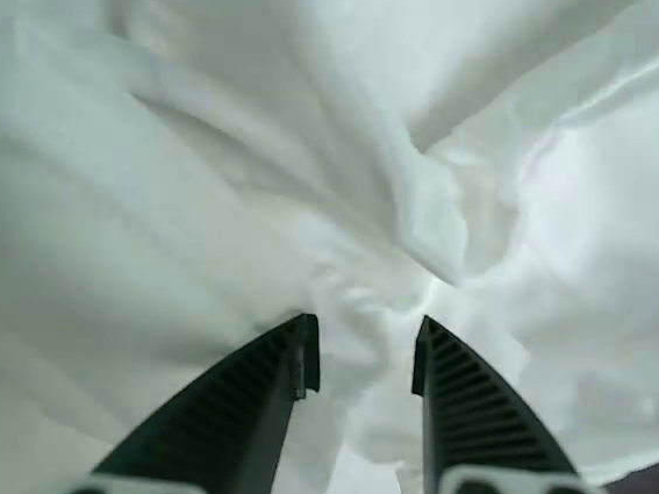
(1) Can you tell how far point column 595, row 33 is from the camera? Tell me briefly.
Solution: 12.9 centimeters or so.
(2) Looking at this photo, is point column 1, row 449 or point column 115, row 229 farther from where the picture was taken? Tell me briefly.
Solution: Point column 1, row 449.
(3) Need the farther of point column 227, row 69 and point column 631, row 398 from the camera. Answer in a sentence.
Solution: It's point column 631, row 398.
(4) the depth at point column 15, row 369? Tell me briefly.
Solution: Maybe 16.9 centimeters.
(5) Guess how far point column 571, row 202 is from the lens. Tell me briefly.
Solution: Looks like 14.4 centimeters.
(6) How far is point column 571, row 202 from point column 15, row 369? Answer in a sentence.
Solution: My estimate is 17.6 centimeters.
